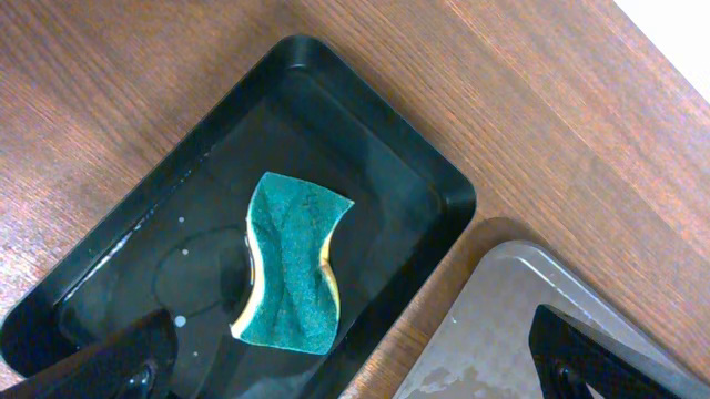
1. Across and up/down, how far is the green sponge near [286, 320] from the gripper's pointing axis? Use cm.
4.5 cm to the left, 10.3 cm down
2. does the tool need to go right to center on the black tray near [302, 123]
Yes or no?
No
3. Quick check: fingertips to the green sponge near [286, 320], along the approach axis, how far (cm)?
10.7 cm
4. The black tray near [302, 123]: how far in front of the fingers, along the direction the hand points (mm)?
214 mm
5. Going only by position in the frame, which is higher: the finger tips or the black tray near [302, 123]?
The black tray near [302, 123]
